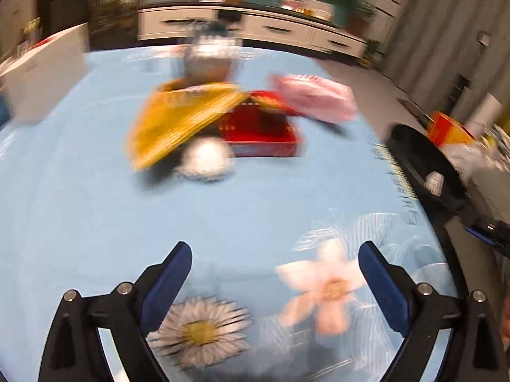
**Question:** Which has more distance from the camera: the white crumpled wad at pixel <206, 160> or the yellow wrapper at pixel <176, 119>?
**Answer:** the white crumpled wad

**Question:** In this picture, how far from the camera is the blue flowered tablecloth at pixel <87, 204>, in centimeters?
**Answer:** approximately 15.5cm

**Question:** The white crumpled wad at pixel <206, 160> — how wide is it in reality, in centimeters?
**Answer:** approximately 4.9cm

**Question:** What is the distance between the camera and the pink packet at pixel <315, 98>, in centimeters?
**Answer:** approximately 28.7cm

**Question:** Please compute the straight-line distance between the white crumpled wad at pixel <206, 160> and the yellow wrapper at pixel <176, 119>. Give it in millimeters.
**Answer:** approximately 47mm

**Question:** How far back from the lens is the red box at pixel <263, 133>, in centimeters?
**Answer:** approximately 23.4cm

